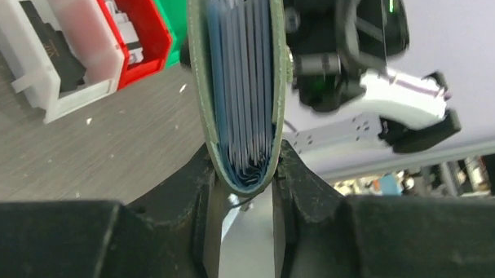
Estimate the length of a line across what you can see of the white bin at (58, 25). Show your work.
Actual span: about 13.2 cm
Endpoints: (2, 54), (98, 6)
Span in pixels = sqrt((98 - 2)^2 + (54 - 6)^2) = 107 px
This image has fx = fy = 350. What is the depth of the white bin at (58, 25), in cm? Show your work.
Depth = focal length * actual span / span in pixels = 350 * 13.2 / 107 = 43.2 cm
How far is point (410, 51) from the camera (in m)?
0.828
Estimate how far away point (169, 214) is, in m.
0.067
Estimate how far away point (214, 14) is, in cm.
11.2
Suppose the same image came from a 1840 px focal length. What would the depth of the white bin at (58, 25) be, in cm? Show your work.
Depth = focal length * actual span / span in pixels = 1840 * 13.2 / 107 = 227.0 cm
